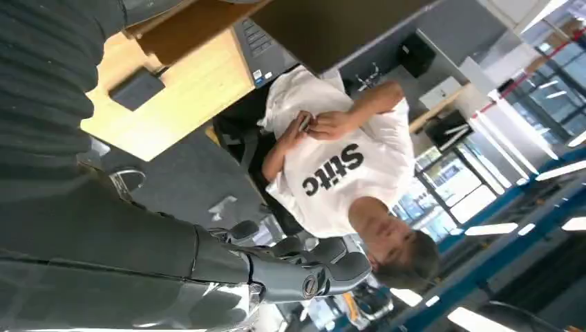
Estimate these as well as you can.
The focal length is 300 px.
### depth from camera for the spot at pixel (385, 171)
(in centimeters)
83.7 centimeters

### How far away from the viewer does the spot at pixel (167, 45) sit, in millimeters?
298 millimeters

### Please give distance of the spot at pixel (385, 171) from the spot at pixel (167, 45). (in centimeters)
67.4 centimeters

